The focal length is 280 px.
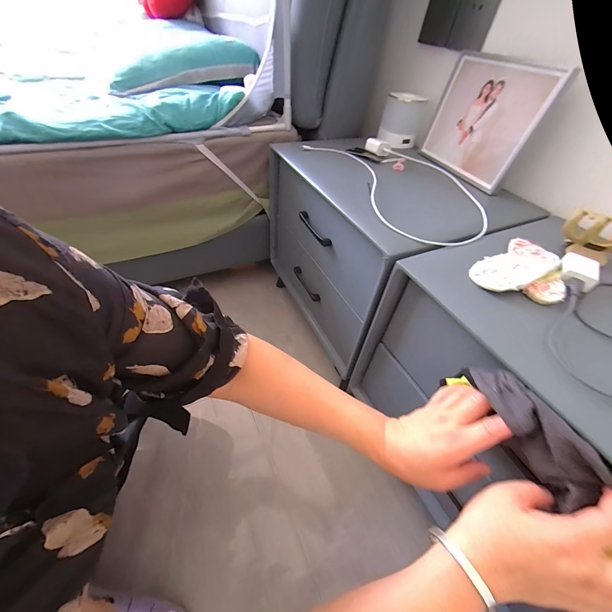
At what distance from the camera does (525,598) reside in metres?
0.219

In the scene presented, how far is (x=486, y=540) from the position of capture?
0.232 m

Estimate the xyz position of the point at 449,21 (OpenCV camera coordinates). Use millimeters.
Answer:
(313, -623, 607)

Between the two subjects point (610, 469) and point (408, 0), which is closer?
point (610, 469)

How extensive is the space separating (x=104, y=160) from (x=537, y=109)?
851 mm

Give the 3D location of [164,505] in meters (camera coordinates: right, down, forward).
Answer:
(-0.297, 0.420, 0.584)

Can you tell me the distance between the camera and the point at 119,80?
759 millimetres

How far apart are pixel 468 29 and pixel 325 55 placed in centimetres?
30.6

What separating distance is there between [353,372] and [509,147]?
1.724ft

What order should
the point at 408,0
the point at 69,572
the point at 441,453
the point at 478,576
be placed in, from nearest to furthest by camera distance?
the point at 69,572 < the point at 478,576 < the point at 441,453 < the point at 408,0

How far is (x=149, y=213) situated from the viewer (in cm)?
70.5

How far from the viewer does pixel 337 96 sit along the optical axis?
700 mm

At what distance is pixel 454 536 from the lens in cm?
24.5

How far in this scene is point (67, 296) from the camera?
0.173 meters

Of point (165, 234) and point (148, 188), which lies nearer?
point (148, 188)

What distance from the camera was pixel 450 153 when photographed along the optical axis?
0.635 metres

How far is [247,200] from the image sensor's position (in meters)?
0.819

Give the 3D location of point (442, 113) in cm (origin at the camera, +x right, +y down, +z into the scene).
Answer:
(31.7, -44.9, 64.6)

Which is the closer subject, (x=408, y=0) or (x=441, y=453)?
(x=441, y=453)

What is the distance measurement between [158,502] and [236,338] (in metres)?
0.517

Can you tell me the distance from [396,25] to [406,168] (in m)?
0.373

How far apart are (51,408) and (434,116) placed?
2.822ft

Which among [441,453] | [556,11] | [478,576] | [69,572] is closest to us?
[69,572]
